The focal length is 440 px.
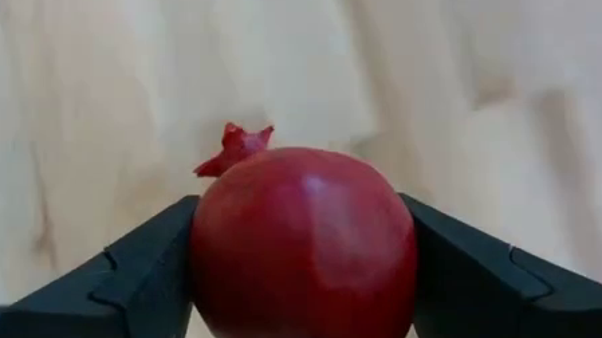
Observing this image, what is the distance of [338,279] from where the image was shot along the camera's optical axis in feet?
0.253

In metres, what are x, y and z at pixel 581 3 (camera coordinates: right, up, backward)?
(0.123, 0.073, -0.199)

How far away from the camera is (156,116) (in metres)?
0.161

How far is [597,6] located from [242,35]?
159 millimetres

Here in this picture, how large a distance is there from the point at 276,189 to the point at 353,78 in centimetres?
10.7

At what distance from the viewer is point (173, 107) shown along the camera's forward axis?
162mm

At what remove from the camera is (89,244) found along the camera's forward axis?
0.506ft

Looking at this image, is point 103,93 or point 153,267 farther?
point 103,93

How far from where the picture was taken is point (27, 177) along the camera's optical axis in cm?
15.1

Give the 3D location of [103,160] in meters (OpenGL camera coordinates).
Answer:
(-0.074, 0.003, -0.156)

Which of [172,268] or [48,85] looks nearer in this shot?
[172,268]

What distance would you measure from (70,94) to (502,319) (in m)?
0.153

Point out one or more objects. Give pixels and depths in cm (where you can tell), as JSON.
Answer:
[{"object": "small crown", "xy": [235, 146]}, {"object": "round red fruit", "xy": [305, 260], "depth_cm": 7.6}]

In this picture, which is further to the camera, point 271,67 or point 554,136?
point 554,136

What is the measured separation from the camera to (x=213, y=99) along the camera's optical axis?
6.51 inches

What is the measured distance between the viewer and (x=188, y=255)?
86 mm

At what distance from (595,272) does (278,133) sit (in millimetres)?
145

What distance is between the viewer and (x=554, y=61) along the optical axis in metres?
0.195
